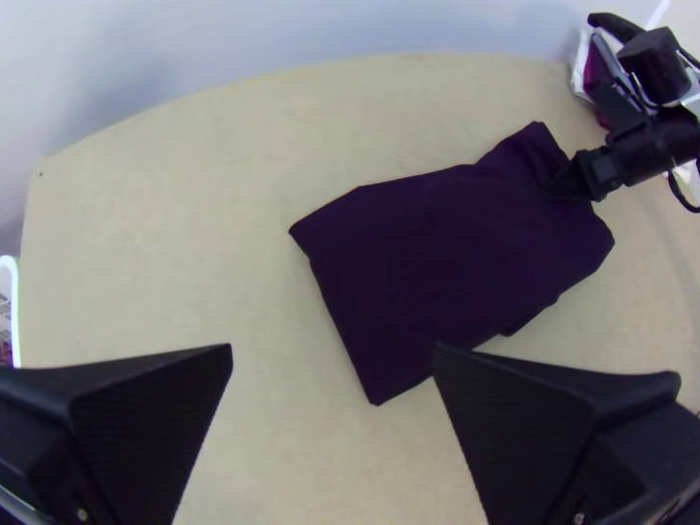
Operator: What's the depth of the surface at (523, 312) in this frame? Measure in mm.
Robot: about 282 mm
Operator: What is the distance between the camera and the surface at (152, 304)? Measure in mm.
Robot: about 272 mm
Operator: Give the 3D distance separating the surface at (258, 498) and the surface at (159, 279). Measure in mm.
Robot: about 218 mm
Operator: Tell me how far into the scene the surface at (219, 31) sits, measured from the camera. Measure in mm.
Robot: about 361 mm
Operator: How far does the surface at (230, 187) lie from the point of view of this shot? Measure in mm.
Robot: about 324 mm
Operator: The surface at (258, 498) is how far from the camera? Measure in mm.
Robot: about 221 mm
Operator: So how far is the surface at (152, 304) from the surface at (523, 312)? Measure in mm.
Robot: about 347 mm
